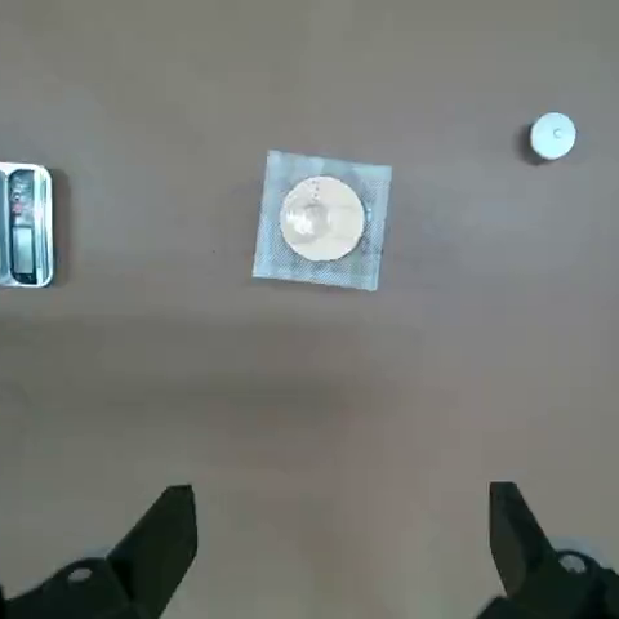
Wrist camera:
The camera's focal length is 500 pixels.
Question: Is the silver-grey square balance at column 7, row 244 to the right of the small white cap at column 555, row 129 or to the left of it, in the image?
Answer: Left.

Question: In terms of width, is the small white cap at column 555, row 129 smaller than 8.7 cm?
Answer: Yep.

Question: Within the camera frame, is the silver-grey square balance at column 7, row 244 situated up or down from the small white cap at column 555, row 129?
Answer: Down.

